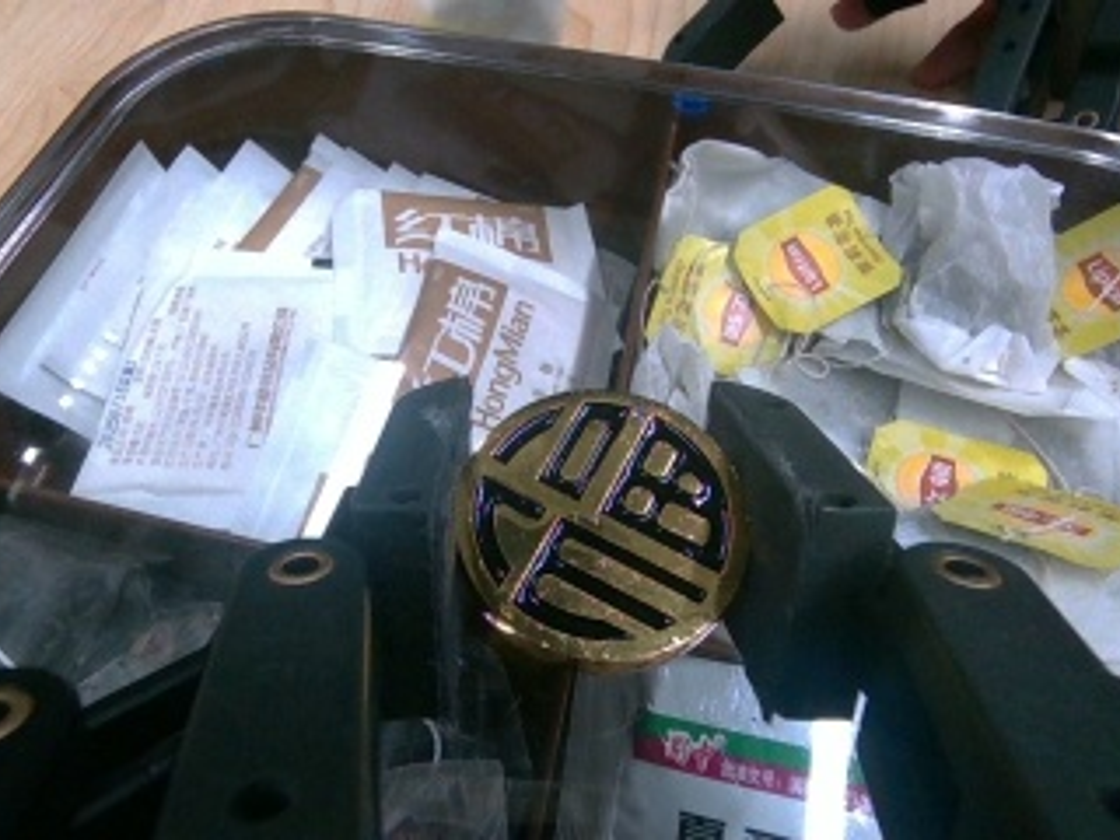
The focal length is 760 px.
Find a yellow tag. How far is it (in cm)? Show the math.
Position in the image: (813, 264)
Opposite edges: (754, 294), (868, 232)
Apparent span = √((868 − 754)² + (294 − 232)²) = 130 px
True span ≈ 3.0 cm
Distance = focal length × true span / apparent span = 760 × 3.0 / 130 = 17.5 cm
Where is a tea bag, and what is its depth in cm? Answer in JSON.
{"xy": [967, 236], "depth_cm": 15.5}
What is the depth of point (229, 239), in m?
0.186
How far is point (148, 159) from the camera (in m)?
0.181
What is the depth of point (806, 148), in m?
0.174
